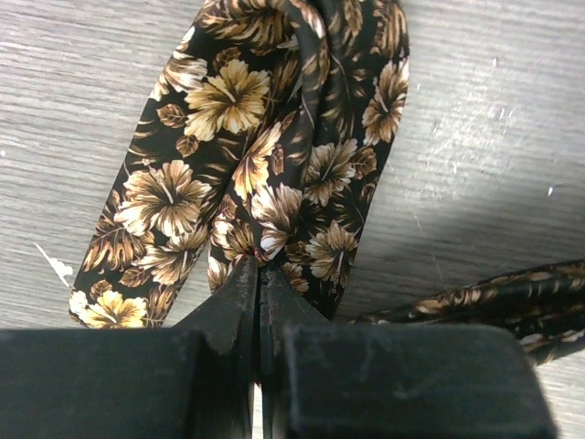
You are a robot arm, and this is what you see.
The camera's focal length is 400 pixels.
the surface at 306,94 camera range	0.118 metres.
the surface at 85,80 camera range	0.134 metres.
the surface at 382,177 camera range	0.145 metres.
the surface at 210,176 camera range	0.134 metres.
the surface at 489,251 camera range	0.156 metres.
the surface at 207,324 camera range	0.084 metres.
